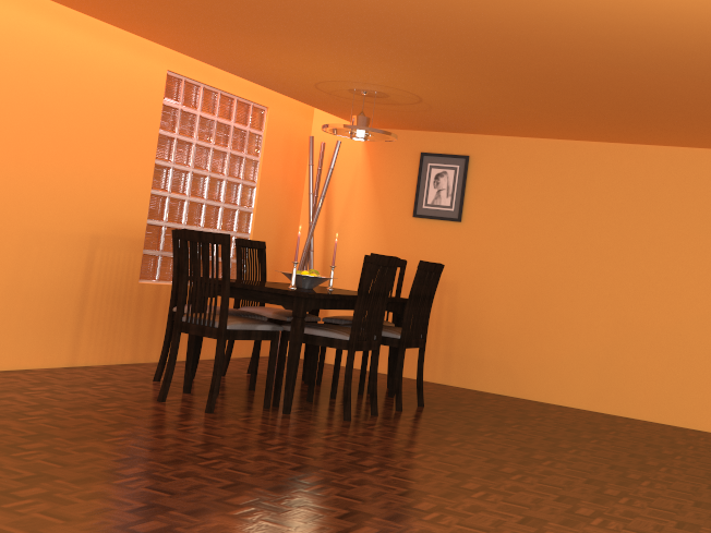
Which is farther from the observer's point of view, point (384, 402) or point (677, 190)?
point (677, 190)

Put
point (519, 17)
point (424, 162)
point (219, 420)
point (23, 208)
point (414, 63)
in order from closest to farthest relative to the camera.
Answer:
point (519, 17) < point (219, 420) < point (414, 63) < point (23, 208) < point (424, 162)

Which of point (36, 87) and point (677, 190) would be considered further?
point (677, 190)

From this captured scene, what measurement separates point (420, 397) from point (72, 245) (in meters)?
2.03

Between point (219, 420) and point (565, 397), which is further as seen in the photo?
point (565, 397)

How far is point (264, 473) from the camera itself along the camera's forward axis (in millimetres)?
3309

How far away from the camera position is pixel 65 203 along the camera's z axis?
16.7ft

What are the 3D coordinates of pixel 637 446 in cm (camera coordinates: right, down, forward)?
(143, 91, 486)

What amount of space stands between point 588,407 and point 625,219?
47.7 inches

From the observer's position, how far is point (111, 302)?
5.48 metres

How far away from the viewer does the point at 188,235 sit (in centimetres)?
444

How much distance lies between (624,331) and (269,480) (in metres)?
3.41

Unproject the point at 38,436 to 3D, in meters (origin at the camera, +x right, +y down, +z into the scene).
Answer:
(-1.11, 0.60, 3.48)

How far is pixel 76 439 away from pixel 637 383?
3.67 m

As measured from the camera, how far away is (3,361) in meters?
4.86

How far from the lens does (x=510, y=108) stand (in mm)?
5374

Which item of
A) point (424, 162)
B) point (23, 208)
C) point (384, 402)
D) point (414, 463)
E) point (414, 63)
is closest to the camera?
point (414, 463)

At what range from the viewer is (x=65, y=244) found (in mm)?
5127

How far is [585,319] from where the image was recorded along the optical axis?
6118 millimetres

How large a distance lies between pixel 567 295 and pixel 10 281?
3336 mm

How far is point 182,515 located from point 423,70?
2.68m

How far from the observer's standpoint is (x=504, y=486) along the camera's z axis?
3540 millimetres

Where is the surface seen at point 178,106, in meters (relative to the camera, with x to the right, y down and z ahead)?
(-1.05, -0.96, 5.81)
